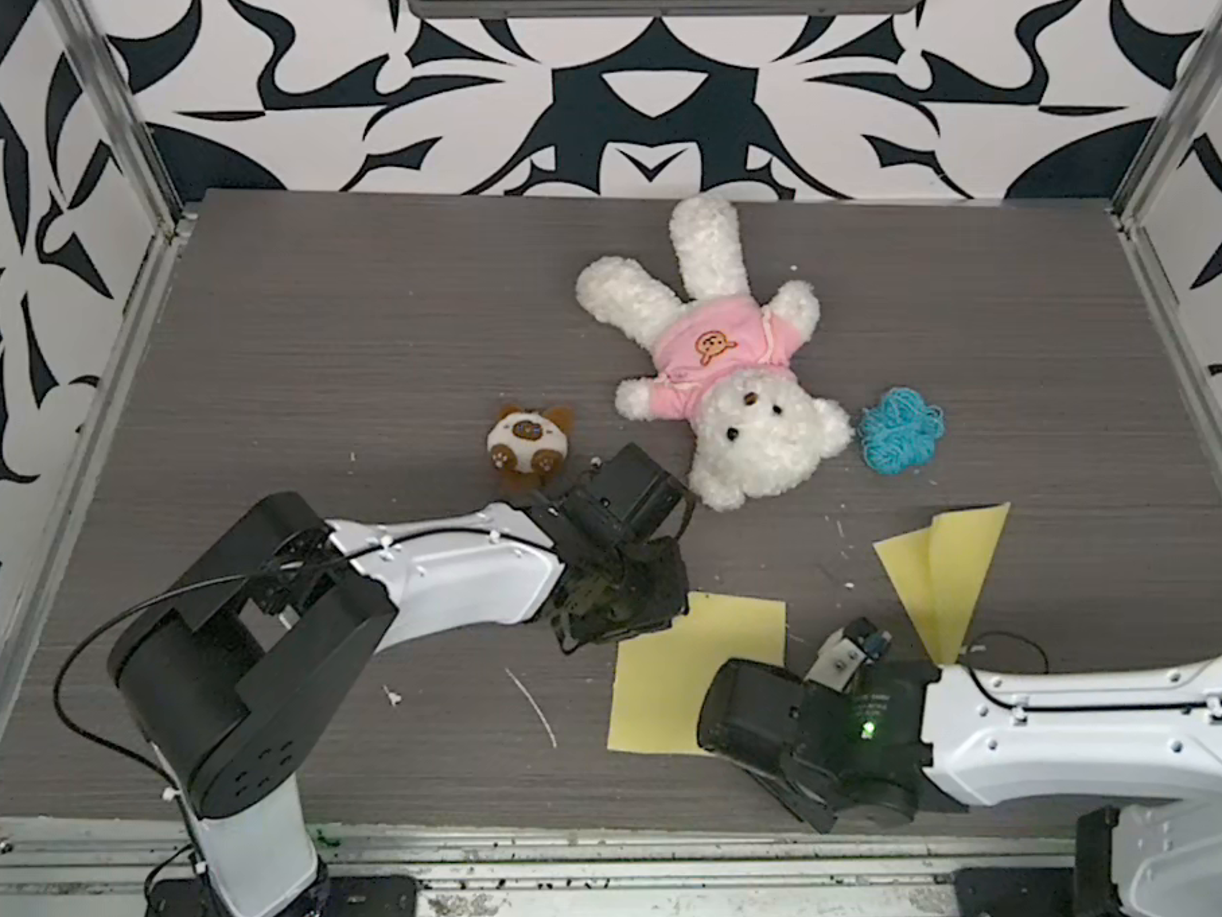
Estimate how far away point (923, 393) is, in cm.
102.6
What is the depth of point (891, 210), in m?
1.242
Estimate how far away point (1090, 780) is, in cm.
51.5
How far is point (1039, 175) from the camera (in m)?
1.248
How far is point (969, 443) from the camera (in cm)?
102.0
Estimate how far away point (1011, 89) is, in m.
1.150
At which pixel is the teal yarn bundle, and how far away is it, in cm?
(901, 435), 100.0 cm
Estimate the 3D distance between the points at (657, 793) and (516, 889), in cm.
12.9
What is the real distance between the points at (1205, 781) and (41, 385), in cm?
100.9
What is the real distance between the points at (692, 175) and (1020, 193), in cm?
41.5
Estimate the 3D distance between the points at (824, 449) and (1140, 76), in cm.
58.9
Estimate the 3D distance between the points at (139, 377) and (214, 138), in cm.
29.1
